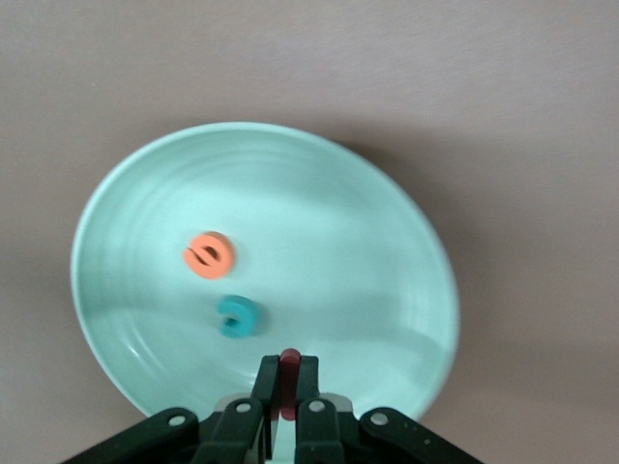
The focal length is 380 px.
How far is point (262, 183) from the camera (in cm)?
18.4
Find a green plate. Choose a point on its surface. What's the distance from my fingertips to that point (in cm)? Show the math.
Where the fingertips would meet: pixel (288, 377), depth ≈ 16.4 cm
Green plate: pixel (338, 233), depth ≈ 18.8 cm
Ahead = object depth − fingertip depth = 18.8 − 16.4 = 2.4 cm
Right of the fingertips ≈ 2.4 cm
Down from the fingertips ≈ -6.4 cm
Distance = √(ahead² + right² + down²) = √(2.4² + 2.4² + (-6.4)²) = 7.2 cm
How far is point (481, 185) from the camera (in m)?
0.178
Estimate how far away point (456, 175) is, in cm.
17.7
